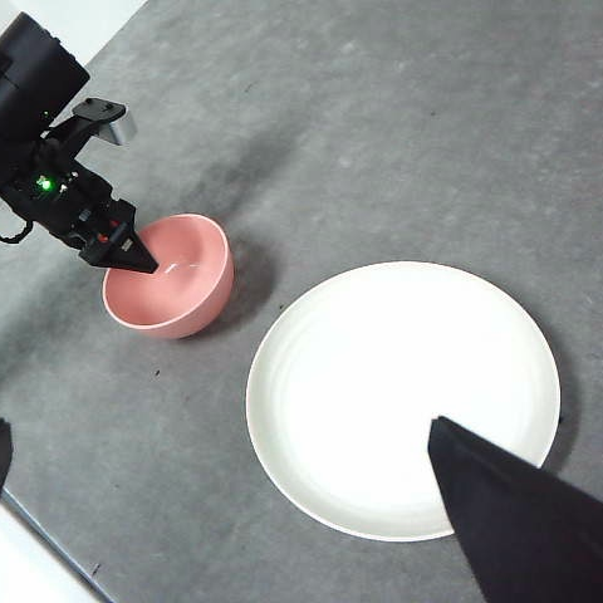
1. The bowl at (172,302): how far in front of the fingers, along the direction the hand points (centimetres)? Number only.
38
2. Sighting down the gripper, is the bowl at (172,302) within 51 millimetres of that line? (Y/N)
N.
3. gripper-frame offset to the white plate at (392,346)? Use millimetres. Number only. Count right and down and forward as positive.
+128, +112, +275
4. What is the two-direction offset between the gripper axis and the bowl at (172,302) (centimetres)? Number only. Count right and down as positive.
-4, +12
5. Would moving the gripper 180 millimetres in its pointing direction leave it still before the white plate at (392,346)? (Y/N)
Y.
